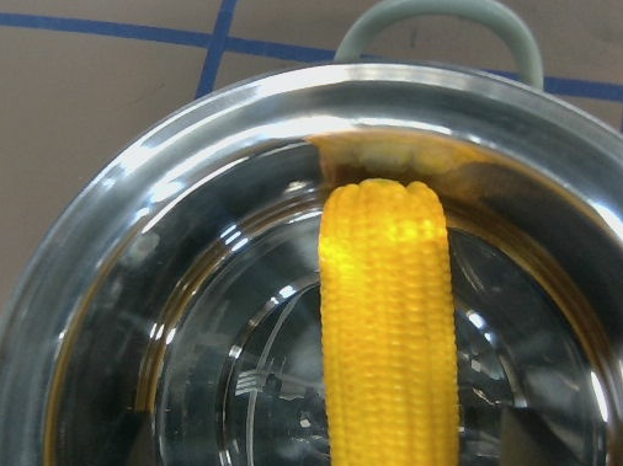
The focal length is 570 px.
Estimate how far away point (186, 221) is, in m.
0.223
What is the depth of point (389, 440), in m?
0.198
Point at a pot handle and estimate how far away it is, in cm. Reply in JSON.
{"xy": [473, 6], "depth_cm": 19.6}
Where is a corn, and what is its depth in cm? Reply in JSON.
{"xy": [388, 327], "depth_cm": 20.4}
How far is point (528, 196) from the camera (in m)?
0.190
